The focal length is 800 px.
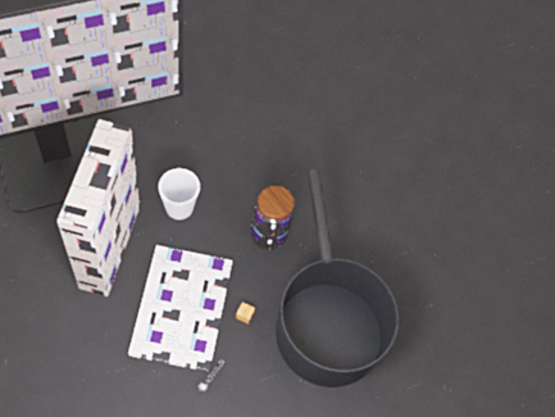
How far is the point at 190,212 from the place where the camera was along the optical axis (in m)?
1.527

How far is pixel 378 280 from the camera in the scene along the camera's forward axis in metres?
1.403

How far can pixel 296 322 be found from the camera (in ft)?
4.804

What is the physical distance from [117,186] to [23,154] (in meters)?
0.356

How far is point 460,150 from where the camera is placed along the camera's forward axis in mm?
1671

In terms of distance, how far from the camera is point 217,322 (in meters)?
1.439

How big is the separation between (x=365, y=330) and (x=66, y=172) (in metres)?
0.647

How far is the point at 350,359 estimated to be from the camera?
144.4 centimetres

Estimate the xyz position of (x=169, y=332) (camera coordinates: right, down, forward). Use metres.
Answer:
(-0.192, 0.221, 1.421)

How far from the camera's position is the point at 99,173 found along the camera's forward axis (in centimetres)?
123.8

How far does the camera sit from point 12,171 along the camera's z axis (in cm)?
153.3

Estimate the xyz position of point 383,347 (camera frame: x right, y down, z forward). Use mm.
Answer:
(186, 243, 1419)

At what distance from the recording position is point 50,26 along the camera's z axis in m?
1.200

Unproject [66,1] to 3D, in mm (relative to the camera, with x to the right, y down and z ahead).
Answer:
(-312, -305, 1167)
